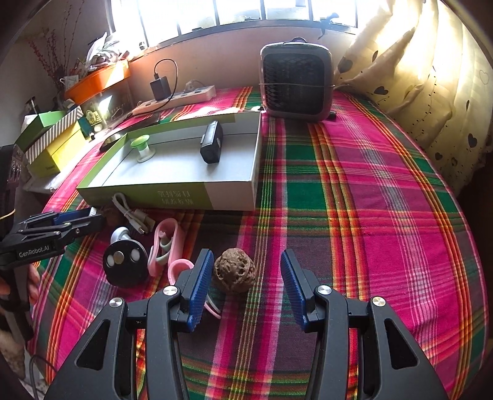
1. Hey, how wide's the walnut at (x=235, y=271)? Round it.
1 in
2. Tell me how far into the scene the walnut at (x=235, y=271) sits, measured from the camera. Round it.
4 in
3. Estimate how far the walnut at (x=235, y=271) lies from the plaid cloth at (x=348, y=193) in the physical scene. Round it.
5 in
